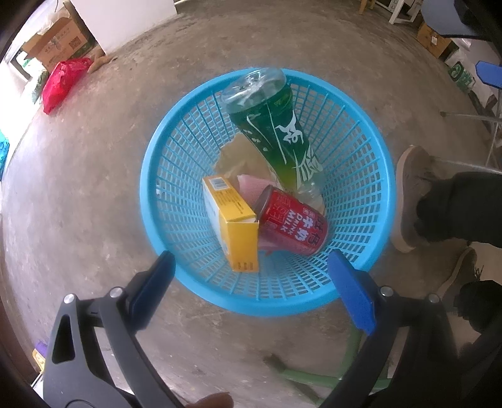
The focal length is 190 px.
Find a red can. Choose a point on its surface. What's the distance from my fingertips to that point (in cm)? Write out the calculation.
Where the fingertips would meet: at (251, 251), depth ≈ 13.1 cm
Red can: at (290, 224), depth ≈ 21.5 cm
Ahead = object depth - fingertip depth = 21.5 - 13.1 = 8.4 cm
Right of the fingertips ≈ 4.3 cm
Down from the fingertips ≈ -0.9 cm
Total distance = sqrt(ahead^2 + right^2 + down^2) = sqrt(8.4^2 + 4.3^2 + (-0.9)^2) = 9.5 cm
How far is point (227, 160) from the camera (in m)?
0.291
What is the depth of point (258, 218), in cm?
21.3
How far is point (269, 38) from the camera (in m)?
0.487
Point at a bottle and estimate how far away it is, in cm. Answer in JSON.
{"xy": [259, 101], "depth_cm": 15.3}
